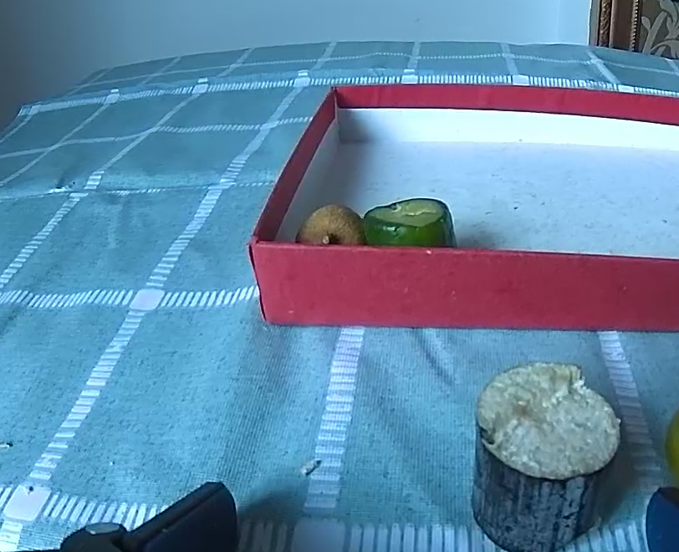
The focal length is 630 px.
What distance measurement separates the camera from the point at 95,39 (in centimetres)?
78.8

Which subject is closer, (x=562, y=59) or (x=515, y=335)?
(x=515, y=335)

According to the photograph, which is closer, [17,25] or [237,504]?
[237,504]

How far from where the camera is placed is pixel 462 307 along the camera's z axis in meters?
0.204

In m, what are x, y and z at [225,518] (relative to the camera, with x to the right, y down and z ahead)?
(-0.027, 0.053, 0.131)

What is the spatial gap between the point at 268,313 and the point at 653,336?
0.137 m

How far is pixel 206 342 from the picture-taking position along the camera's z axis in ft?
0.716

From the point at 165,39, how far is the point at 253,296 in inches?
27.24

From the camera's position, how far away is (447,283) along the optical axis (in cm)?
19.8

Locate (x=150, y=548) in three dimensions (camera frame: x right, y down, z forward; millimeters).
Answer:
(-35, 46, 99)

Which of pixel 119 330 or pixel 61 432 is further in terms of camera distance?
pixel 119 330

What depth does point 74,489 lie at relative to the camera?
0.537ft

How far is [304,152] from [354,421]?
145 millimetres

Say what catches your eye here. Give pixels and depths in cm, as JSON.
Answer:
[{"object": "teal checked cloth", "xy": [43, 279], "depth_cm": 27.0}, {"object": "tray", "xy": [615, 304], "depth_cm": 19.4}, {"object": "cut stump", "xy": [546, 473], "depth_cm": 12.2}, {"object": "tablecloth", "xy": [43, 329], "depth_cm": 23.5}]

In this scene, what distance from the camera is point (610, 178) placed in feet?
0.996

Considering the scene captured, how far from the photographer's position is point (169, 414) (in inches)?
7.43

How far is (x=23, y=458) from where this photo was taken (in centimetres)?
17.6

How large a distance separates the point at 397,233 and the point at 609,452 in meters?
0.108
